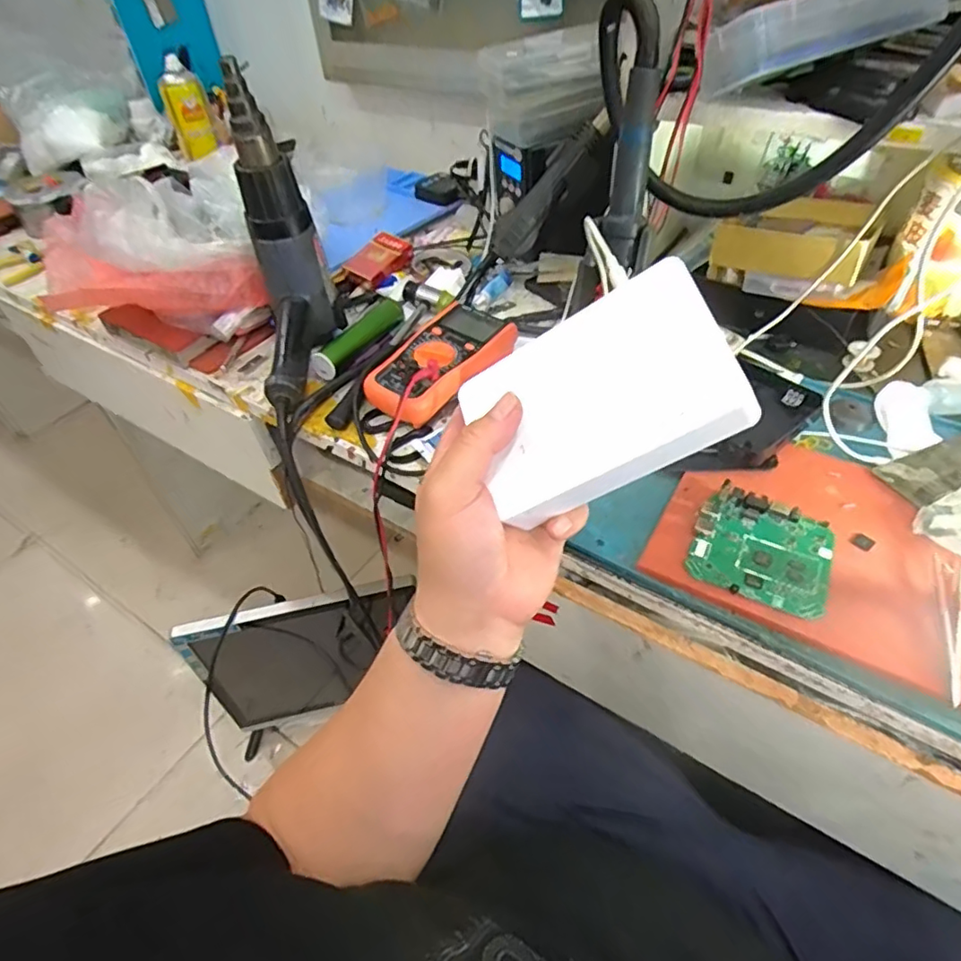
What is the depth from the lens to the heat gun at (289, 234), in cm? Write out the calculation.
Edge pixels: (238, 63), (289, 412)
Physical size across the line of sight ≈ 36.0 cm
Size in pixels = √((289 − 238)² + (412 − 63)²) = 353 px
Focal length ≈ 590 px
Distance from the camera = focal length × physical size ÷ size in pixels = 590 × 36.0 ÷ 353 = 60.2 cm
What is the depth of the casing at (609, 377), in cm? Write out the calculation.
Edge pixels: (487, 483), (737, 359)
Physical size across the line of sight ≈ 14.7 cm
Size in pixels = √((737 − 487)² + (483 − 359)²) = 279 px
Distance from the camera = focal length × physical size ÷ size in pixels = 590 × 14.7 ÷ 279 = 31.1 cm
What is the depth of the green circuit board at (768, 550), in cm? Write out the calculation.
Edge pixels: (694, 525), (830, 577)
Physical size across the line of sight ≈ 11.5 cm
Size in pixels = √((830 − 694)² + (577 − 525)²) = 146 px
Distance from the camera = focal length × physical size ÷ size in pixels = 590 × 11.5 ÷ 146 = 46.5 cm
